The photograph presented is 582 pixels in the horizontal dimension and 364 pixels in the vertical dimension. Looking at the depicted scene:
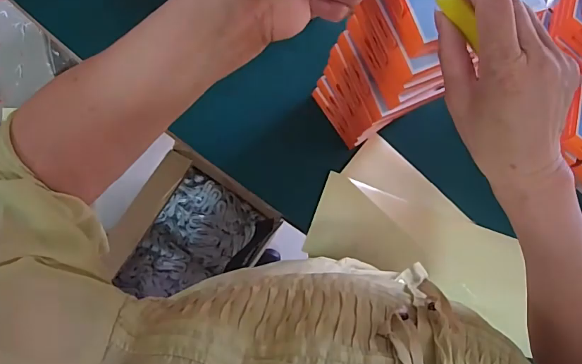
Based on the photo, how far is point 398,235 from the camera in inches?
22.95

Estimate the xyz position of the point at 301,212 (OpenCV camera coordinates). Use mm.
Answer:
(13, 41, 577)

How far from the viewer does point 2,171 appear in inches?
8.64

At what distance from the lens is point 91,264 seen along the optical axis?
21.7cm

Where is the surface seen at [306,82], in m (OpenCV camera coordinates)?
(0.021, -0.135, 0.579)

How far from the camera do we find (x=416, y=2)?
26.8 centimetres

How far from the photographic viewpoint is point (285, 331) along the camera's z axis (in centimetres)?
22.8

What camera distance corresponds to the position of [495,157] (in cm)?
22.7

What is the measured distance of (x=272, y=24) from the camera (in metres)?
0.222

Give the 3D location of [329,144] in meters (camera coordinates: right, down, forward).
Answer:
(0.051, -0.049, 0.574)

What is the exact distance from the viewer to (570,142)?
533mm

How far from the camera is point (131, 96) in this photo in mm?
227
